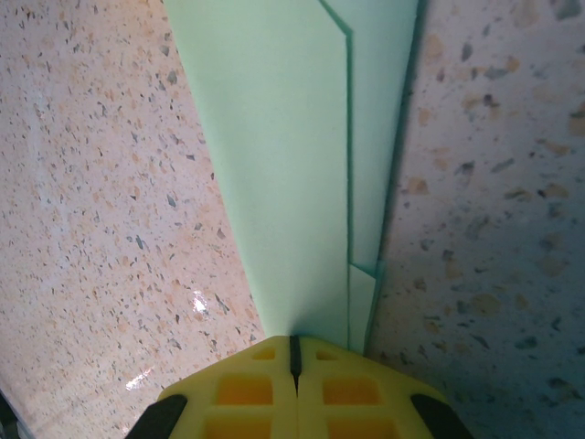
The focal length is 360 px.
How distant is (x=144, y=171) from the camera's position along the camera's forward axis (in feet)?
0.370

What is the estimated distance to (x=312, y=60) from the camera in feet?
0.225

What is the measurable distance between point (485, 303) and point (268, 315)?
0.173ft

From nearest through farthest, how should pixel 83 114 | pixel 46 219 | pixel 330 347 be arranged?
pixel 330 347, pixel 83 114, pixel 46 219

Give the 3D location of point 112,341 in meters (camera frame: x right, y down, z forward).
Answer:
(-0.081, 0.053, 0.159)

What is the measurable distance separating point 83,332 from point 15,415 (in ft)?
0.751

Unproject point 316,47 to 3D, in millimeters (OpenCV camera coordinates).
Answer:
(4, -33, 67)

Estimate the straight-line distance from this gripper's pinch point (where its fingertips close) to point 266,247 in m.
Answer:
0.030

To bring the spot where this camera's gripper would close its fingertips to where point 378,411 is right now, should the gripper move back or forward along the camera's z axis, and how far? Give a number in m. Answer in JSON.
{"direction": "back", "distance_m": 0.035}

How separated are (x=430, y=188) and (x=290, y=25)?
4.1 cm

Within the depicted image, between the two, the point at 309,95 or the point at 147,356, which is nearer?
the point at 309,95

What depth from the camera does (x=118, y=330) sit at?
153 millimetres

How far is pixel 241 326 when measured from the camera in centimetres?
10.5

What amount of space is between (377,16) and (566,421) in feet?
0.253

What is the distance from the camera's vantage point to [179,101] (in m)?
0.096

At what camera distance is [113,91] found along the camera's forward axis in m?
0.111

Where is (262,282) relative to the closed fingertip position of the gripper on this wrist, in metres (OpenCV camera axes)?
(-0.009, -0.019, 0.000)

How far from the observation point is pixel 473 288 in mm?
65

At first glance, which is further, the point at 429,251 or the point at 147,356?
the point at 147,356

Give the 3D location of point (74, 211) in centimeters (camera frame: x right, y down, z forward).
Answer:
(-9.1, -0.5, 14.7)

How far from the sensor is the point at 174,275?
0.118m

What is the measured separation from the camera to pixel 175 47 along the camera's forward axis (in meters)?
0.091

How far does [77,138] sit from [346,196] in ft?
0.364

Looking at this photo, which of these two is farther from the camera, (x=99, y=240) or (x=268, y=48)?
(x=99, y=240)

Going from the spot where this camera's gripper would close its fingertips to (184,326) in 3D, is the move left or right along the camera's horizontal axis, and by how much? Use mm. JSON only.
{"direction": "left", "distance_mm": 39}

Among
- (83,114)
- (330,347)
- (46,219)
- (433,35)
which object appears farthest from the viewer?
(46,219)

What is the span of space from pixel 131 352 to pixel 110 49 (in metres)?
0.117
